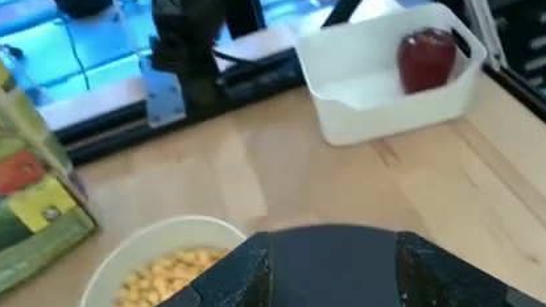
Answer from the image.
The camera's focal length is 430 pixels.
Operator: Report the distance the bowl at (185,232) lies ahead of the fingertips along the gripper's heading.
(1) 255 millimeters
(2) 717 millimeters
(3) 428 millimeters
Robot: 1
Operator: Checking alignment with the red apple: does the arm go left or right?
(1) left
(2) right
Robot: 2
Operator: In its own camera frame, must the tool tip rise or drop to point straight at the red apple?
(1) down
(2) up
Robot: 2
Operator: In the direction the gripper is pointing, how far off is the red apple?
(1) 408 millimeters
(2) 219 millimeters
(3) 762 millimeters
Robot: 1
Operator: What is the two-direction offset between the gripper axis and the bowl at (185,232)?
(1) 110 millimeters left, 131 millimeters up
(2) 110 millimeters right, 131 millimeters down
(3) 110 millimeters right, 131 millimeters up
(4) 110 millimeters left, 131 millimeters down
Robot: 4
